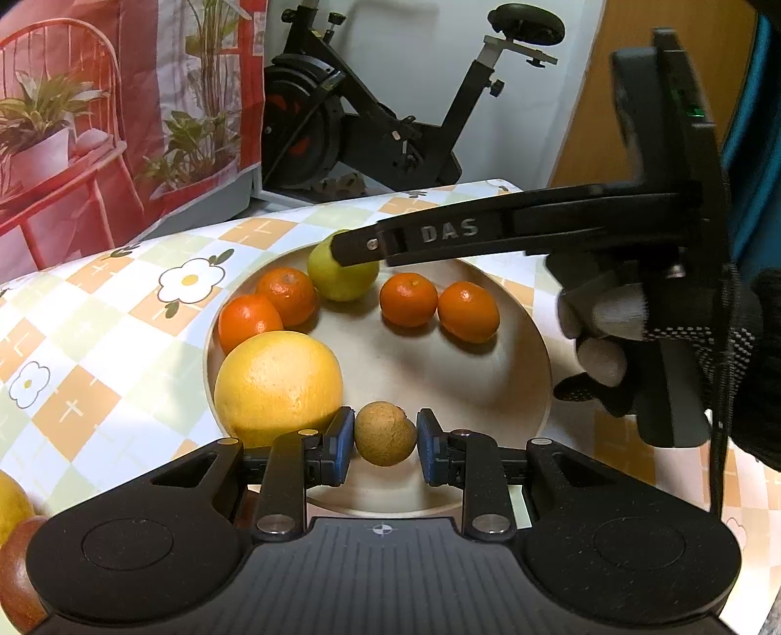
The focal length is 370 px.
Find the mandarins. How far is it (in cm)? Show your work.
Position in the image: (409, 299)
Opposite edges: (379, 301), (437, 301)
Size in pixels = 437 - 379 = 58 px
Physical size ≈ 3.7 cm
Distance = focal length × physical size / size in pixels = 370 × 3.7 / 58 = 23.6 cm
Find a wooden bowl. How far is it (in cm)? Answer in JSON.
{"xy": [513, 352], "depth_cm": 22.6}
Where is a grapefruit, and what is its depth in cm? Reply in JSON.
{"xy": [278, 379], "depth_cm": 14.2}
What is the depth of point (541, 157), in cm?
111.5
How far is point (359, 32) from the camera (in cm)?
101.7
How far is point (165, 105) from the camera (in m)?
0.64
